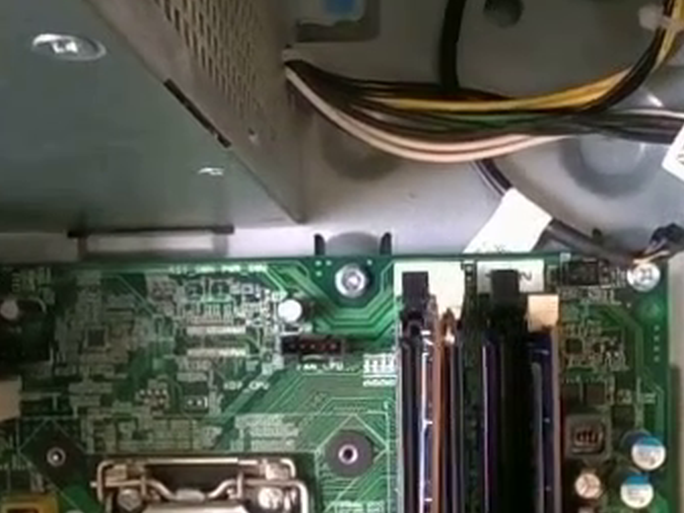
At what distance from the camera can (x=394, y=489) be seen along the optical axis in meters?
0.196

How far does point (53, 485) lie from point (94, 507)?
0.49 inches

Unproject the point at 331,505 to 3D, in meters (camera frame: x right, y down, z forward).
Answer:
(-0.003, 0.063, 0.197)

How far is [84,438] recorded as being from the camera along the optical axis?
20.3cm

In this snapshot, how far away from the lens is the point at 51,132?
0.357 ft

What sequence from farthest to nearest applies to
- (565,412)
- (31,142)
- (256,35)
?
(565,412)
(256,35)
(31,142)

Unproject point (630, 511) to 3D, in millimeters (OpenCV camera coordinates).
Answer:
(71, 63, 190)

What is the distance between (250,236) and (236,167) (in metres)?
0.076

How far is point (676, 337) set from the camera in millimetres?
202

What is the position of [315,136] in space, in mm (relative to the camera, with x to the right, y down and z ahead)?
(-7, -31, 214)

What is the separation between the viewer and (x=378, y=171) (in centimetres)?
21.3

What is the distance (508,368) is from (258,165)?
7.2 centimetres

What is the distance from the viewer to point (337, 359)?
7.87 inches

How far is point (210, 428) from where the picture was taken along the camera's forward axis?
0.659 feet

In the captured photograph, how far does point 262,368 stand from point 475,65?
96mm

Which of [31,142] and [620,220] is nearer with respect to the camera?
[31,142]

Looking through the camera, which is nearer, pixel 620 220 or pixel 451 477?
pixel 451 477

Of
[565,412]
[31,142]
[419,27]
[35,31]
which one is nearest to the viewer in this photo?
[35,31]

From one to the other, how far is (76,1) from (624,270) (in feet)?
0.530

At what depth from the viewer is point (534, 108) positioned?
0.670 ft

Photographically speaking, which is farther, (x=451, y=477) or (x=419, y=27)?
(x=419, y=27)

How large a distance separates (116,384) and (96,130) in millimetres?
111

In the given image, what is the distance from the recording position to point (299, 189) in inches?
8.14
